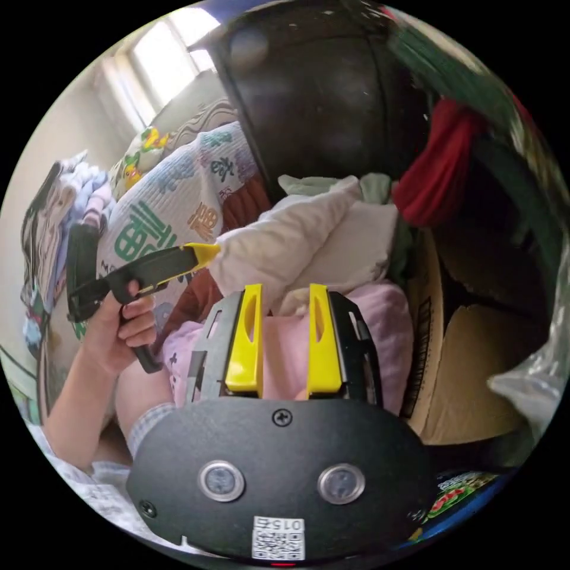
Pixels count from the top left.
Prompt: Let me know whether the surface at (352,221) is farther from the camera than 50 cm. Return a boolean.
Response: False

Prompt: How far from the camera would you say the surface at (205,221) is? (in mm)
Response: 504 mm

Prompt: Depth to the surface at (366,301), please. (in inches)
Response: 7.3 in

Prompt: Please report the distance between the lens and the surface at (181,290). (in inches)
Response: 20.1 in

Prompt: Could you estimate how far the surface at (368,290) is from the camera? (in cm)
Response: 21.6 cm

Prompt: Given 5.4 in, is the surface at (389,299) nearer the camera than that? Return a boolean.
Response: False

